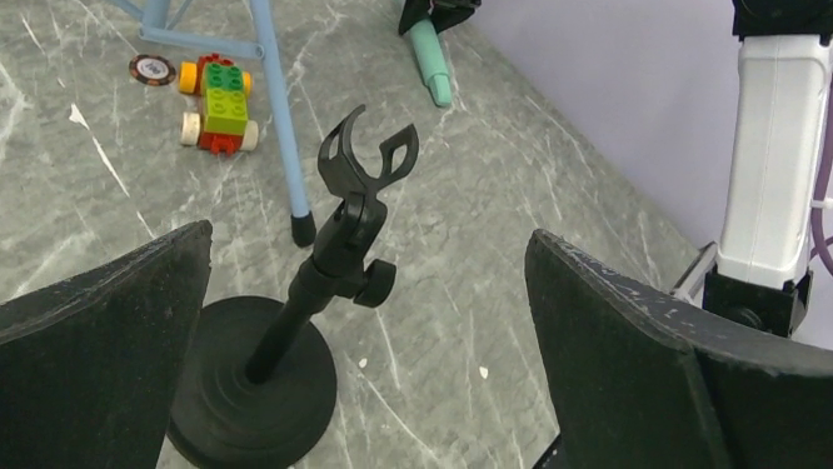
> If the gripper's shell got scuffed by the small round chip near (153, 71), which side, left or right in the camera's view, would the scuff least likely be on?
right
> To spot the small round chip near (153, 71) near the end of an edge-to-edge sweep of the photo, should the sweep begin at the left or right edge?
right
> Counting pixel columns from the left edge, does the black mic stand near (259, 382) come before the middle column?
yes
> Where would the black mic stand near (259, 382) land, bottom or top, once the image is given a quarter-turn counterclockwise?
bottom
